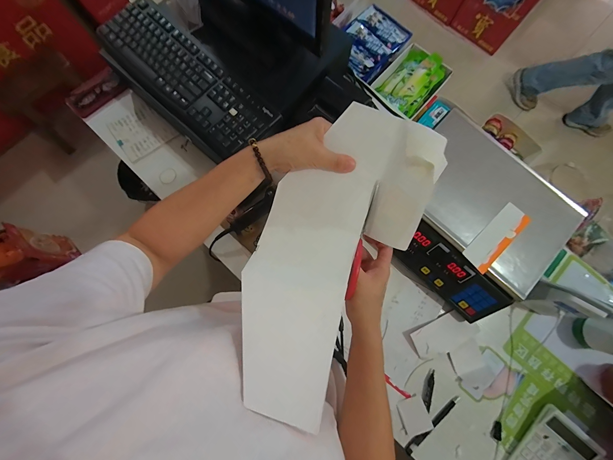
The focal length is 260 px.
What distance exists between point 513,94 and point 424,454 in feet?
6.23

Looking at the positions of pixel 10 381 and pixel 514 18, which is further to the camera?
pixel 514 18

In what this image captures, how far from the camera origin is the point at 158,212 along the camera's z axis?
12.90 inches

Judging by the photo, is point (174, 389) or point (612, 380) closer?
point (174, 389)

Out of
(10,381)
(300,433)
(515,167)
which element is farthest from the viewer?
(515,167)

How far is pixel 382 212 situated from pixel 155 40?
62.5 centimetres

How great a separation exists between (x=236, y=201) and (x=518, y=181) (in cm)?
54.0

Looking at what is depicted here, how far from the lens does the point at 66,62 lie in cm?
124.3

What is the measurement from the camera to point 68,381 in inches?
6.86

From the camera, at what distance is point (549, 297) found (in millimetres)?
524

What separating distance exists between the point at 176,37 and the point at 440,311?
838 mm

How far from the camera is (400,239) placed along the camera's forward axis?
34.4cm

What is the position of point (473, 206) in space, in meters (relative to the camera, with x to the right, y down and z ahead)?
(0.334, -0.047, 0.527)

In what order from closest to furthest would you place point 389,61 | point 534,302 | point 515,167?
point 515,167, point 534,302, point 389,61

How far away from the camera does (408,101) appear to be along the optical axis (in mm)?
765

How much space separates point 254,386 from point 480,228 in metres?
0.50

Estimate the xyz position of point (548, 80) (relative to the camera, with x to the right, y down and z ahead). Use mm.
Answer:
(1292, -798, 1409)

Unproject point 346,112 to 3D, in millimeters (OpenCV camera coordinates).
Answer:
(50, -147, 332)

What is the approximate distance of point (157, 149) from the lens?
2.190 feet

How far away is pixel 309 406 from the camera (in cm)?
22.7

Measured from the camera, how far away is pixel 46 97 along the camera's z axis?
1.35 meters

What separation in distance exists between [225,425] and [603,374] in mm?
813

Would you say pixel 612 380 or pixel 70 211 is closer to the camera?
pixel 612 380
